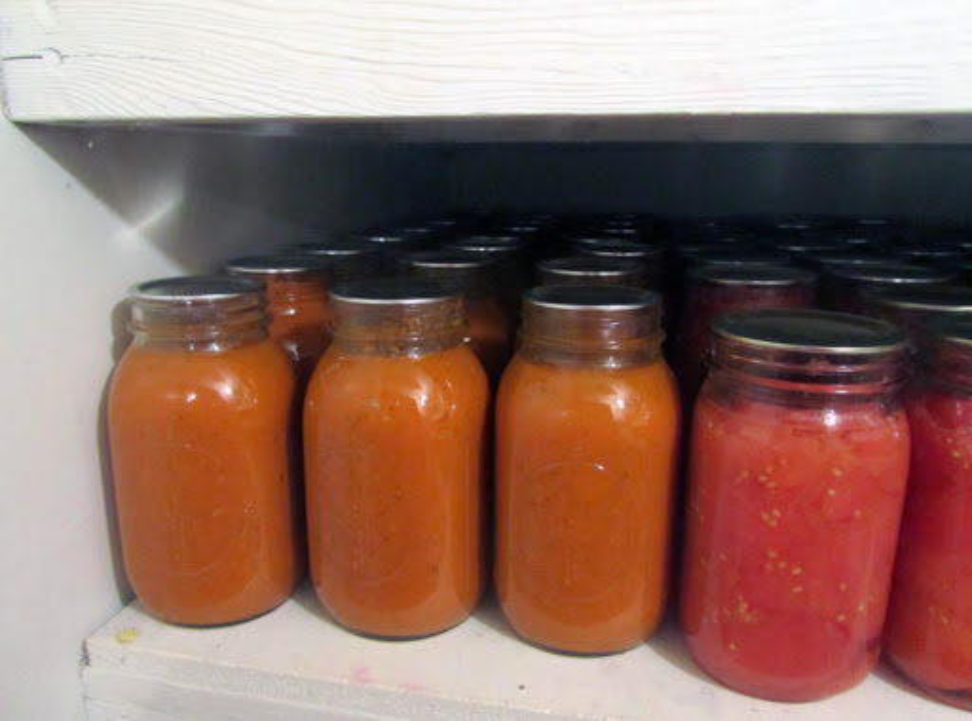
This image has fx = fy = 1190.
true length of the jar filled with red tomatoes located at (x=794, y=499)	17.1 cm
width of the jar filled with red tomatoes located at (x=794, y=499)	9.3 cm
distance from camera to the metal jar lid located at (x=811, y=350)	50.4 cm
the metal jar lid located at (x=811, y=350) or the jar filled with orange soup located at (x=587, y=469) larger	The jar filled with orange soup
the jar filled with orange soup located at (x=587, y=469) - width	8.4 cm
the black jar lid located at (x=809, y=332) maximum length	8.6 cm
